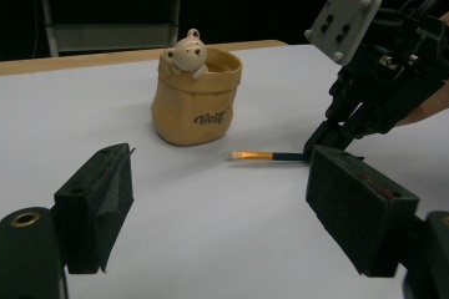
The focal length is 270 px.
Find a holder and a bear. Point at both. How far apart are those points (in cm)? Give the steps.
Holder: at (196, 100), depth ~ 23.9 cm
Bear: at (188, 54), depth ~ 20.8 cm
Difference across the image ~ 3.1 cm
Depth difference = 23.9 - 20.8 = 3.1 cm
Total distance = sqrt(difference across the image**2 + depth difference**2) = sqrt(3.1**2 + 3.1**2) = 4.4 cm
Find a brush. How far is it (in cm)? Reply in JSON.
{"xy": [260, 156], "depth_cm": 26.2}
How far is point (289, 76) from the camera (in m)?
0.458
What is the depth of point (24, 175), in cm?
21.3
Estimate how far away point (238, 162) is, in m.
0.261
